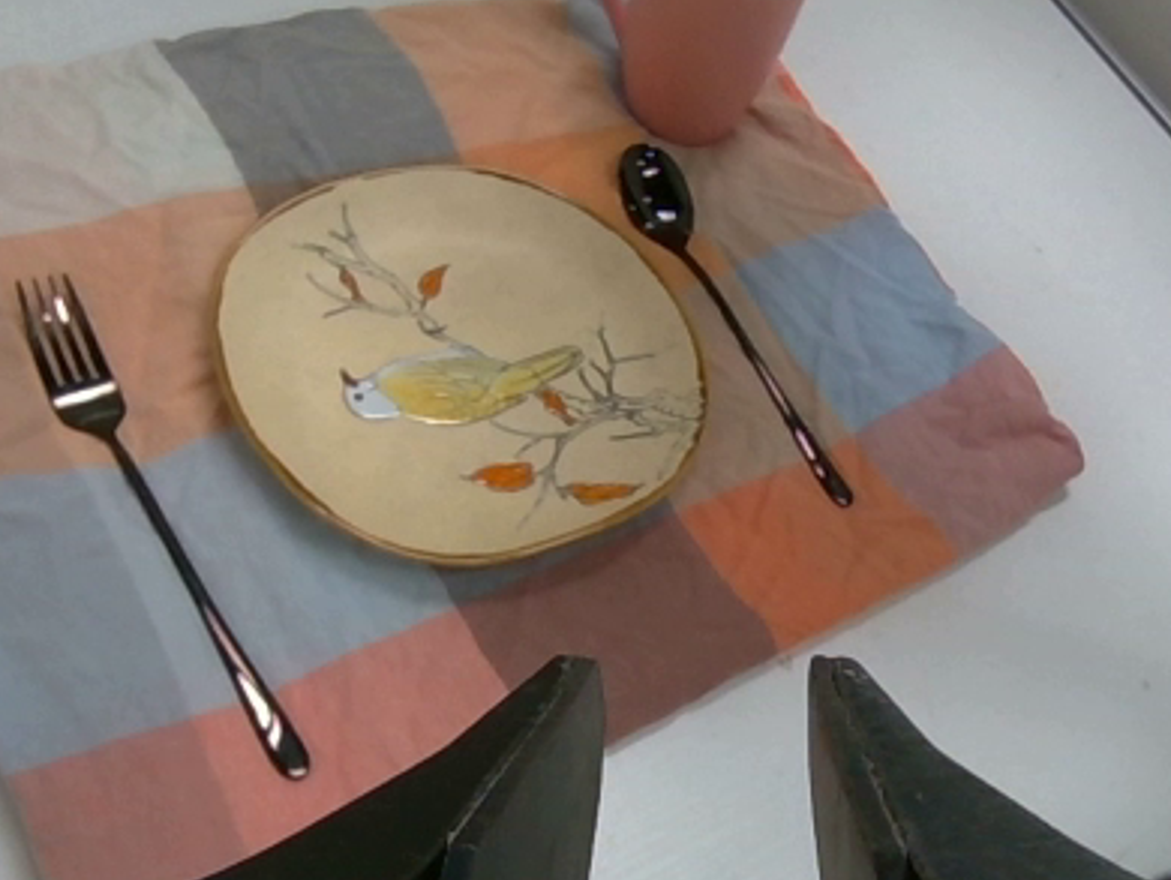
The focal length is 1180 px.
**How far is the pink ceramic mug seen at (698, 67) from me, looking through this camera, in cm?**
56 cm

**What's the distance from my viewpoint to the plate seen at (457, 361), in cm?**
49 cm

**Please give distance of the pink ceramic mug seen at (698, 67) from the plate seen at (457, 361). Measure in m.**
0.19 m

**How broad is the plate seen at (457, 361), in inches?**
7 in

